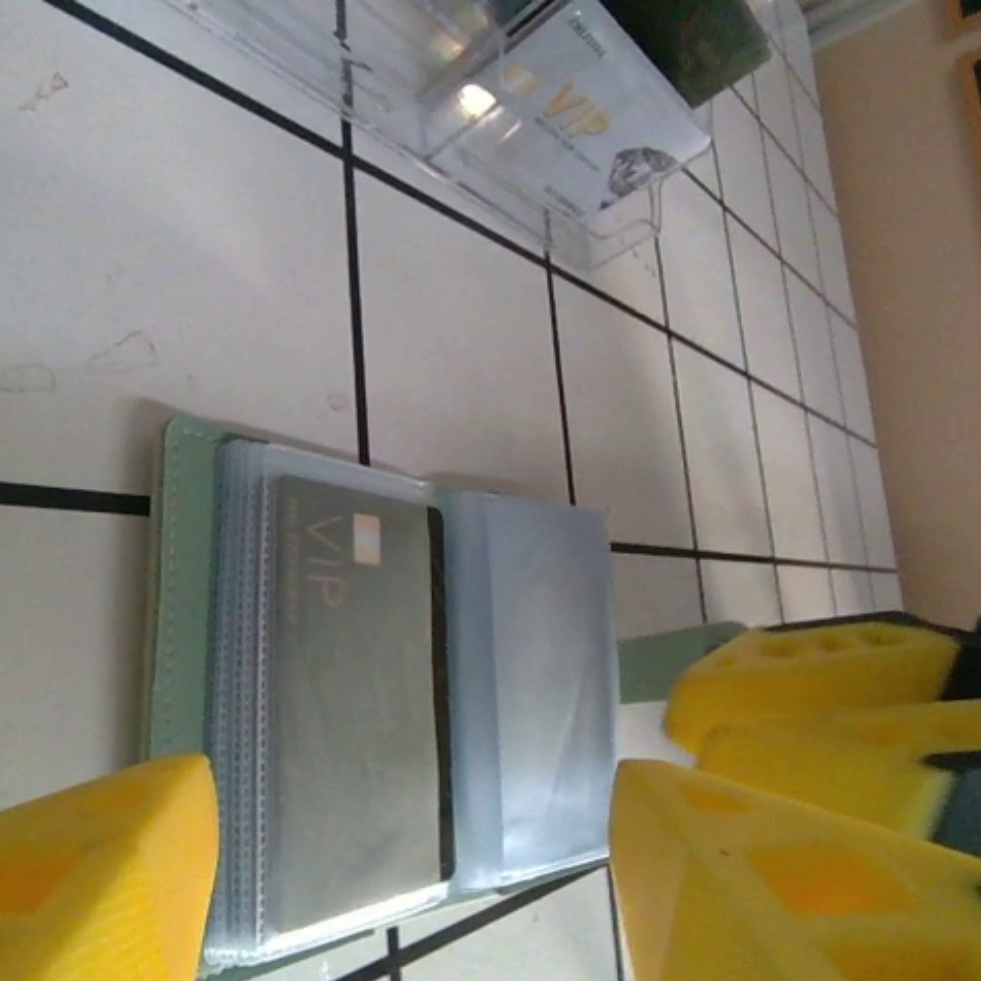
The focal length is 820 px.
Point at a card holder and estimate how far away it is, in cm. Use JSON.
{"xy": [538, 680], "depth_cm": 22.3}
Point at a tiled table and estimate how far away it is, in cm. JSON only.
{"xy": [114, 228], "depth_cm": 16.1}
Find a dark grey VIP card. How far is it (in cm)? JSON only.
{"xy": [354, 701], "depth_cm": 17.0}
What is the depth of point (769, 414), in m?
0.455
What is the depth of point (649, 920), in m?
0.080
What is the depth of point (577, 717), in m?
0.234
